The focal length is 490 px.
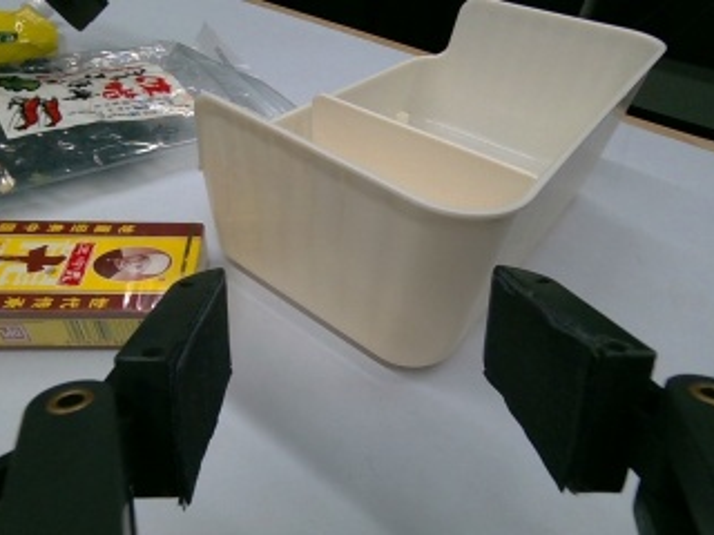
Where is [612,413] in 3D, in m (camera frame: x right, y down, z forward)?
(0.037, 0.021, 0.074)

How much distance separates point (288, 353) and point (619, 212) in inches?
9.40

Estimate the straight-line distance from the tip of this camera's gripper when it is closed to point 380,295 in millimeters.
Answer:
64

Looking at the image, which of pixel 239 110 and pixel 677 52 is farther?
pixel 677 52

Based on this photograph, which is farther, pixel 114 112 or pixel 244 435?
pixel 114 112

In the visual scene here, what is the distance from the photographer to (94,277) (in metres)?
0.195

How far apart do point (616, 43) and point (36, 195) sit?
0.345 metres

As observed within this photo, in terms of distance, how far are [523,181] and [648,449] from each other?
0.158 metres

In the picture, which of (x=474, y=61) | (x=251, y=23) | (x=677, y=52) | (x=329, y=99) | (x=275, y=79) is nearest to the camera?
(x=329, y=99)

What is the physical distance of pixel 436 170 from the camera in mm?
237

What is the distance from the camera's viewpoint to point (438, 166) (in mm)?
235

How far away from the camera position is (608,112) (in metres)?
0.201

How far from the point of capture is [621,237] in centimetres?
30.4

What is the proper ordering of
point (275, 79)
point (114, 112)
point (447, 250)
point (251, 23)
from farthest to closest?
point (251, 23) > point (275, 79) > point (114, 112) > point (447, 250)

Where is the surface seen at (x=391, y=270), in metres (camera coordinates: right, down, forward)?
(0.011, 0.001, 0.164)

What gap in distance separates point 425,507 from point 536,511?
39 millimetres

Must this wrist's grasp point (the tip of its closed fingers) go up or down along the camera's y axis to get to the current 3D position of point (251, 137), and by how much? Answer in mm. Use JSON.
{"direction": "up", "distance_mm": 53}

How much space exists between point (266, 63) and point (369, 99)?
0.178 m

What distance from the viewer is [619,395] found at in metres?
0.073

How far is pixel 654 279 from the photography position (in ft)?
0.913

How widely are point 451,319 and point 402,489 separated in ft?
0.205

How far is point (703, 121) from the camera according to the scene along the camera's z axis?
155.0 cm

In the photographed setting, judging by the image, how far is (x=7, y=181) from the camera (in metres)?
0.245

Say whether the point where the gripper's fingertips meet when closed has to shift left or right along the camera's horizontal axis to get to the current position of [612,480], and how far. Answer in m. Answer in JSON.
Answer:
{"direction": "right", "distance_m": 0.040}

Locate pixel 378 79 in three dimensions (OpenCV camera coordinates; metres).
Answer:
(0.013, -0.122, 0.315)

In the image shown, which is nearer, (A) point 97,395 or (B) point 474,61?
(A) point 97,395

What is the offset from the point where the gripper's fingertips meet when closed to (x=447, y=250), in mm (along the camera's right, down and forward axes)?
(27, -12, 34)
